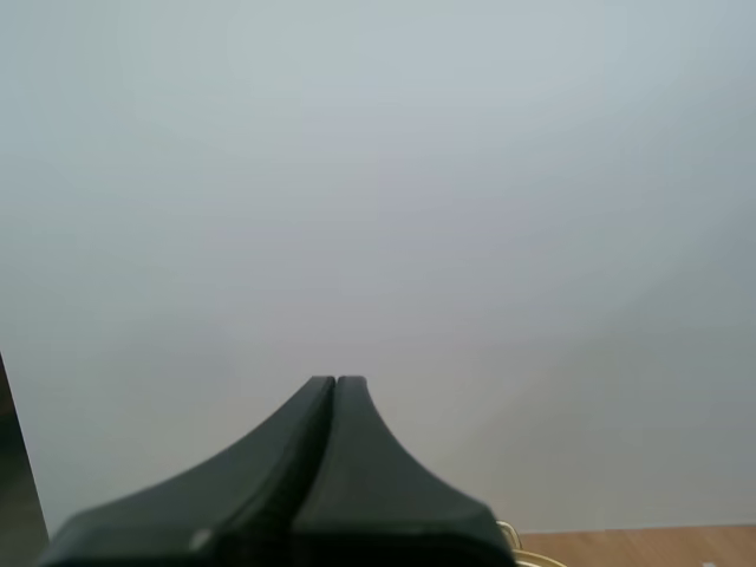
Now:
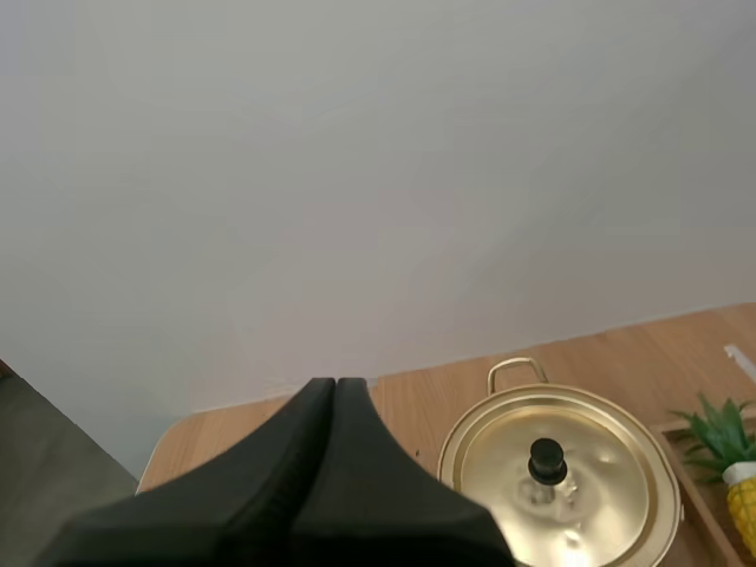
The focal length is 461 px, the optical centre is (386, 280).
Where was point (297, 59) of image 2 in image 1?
[339, 202]
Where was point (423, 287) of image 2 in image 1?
[418, 407]
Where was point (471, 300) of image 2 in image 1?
[462, 426]
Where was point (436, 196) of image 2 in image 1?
[437, 323]
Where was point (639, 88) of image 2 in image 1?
[605, 254]
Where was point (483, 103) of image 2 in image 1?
[480, 251]
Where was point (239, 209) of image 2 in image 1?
[268, 313]
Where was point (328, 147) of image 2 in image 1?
[352, 270]
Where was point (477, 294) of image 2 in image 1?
[468, 420]
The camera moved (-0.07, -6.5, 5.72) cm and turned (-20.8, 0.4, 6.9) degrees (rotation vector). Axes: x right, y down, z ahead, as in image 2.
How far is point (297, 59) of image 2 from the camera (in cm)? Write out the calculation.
In image 1: (339, 202)
Lens distortion: small
Corrected for the turn = (339, 202) rotated by (20.8, -0.4, -6.9) degrees = (307, 18)
Disparity in y = 18 - 59 = -41 px
Pixels from centre = 18 - 280 = -262 px
Depth = (focal length · move down - pixels from centre · move ahead) / disparity = (461 · (-6.5) - (-262) · 5.72) / (-41) = (-2996.5 - (-1498.64)) / (-41) = -1497.86 / (-41) = 36.5 cm
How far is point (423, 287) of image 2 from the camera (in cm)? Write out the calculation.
In image 1: (418, 407)
Lens distortion: small
Corrected for the turn = (418, 407) rotated by (20.8, -0.4, -6.9) degrees = (418, 232)
Disparity in y = 232 - 287 = -55 px
Pixels from centre = 232 - 280 = -48 px
Depth = (focal length · move down - pixels from centre · move ahead) / disparity = (461 · (-6.5) - (-48) · 5.72) / (-55) = (-2996.5 - (-274.56)) / (-55) = -2721.94 / (-55) = 49.5 cm
